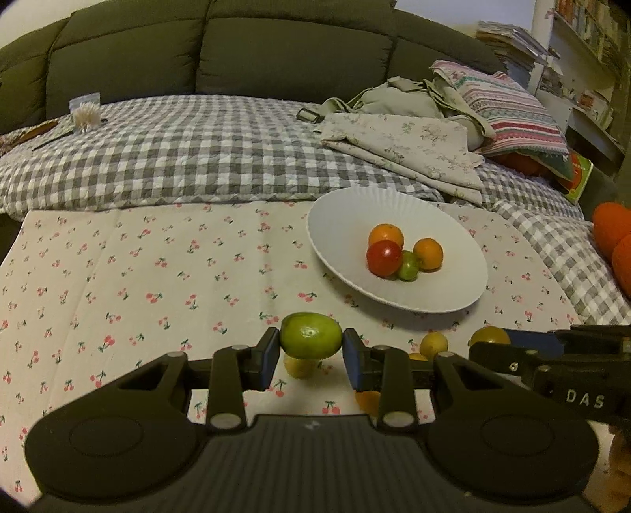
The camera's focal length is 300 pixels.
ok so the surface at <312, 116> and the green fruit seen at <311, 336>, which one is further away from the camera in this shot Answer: surface at <312, 116>
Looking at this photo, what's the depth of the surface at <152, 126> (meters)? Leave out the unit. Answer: 0.418
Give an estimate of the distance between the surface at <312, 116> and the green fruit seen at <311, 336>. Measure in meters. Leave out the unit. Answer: 0.567
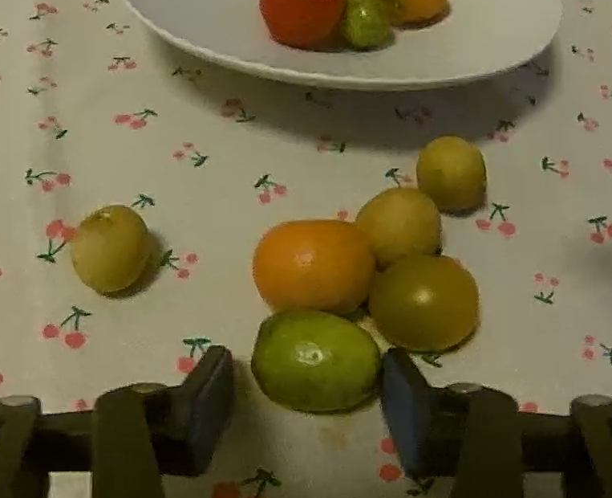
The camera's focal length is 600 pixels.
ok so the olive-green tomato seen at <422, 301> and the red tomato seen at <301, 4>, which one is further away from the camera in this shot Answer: red tomato
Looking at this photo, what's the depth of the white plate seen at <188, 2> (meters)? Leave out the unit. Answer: 0.261
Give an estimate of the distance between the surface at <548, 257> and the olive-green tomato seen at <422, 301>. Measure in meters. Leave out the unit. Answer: 0.066
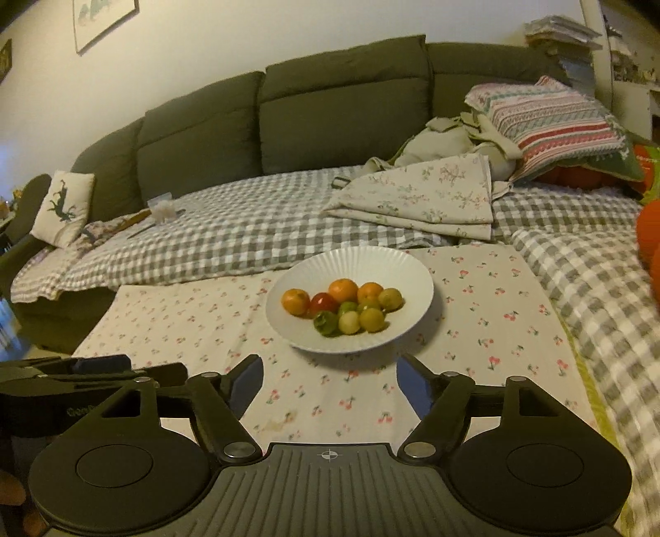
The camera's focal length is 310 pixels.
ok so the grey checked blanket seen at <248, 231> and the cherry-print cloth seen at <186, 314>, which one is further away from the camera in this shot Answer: grey checked blanket
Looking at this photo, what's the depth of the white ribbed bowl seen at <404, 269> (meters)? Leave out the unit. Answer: 0.413
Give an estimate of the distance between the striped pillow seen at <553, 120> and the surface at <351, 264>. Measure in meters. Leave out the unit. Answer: 0.539
